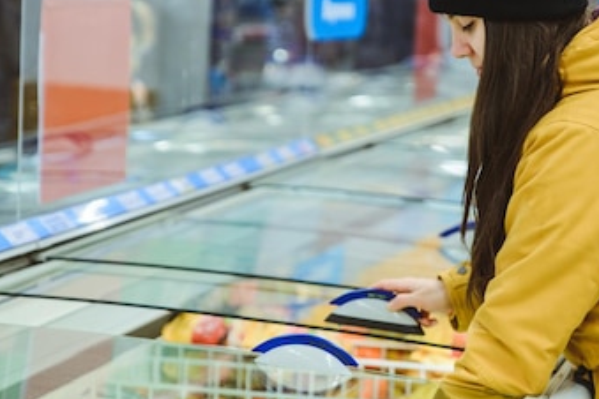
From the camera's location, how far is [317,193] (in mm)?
4001

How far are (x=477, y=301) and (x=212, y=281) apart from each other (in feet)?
2.80

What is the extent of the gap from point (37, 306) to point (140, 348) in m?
0.33

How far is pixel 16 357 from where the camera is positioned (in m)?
2.22

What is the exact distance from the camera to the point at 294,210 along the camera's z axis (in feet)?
12.2

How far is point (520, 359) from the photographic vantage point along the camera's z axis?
5.98 feet

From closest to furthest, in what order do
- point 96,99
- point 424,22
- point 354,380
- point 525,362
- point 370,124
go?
point 525,362 < point 354,380 < point 96,99 < point 370,124 < point 424,22

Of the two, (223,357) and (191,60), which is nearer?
(223,357)

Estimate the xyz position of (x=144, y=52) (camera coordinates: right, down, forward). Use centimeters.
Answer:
(-45, -42, 404)

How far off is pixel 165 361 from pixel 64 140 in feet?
3.37

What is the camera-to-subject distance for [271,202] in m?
3.83

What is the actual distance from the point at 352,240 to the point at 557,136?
158 cm

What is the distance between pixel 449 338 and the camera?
2.37 metres

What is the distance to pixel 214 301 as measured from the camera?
2.65m

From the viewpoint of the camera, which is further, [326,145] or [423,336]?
[326,145]

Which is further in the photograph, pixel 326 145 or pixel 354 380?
pixel 326 145

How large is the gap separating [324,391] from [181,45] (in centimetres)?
235

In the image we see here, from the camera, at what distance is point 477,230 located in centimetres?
201

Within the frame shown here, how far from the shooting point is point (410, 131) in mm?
5541

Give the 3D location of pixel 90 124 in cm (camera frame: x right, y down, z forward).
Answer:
(-49, -18, 333)

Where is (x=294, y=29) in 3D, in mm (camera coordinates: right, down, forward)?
(-19, -614, 5035)

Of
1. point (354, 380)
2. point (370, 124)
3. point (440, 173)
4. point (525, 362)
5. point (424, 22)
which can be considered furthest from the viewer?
point (424, 22)

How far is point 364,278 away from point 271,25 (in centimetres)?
217
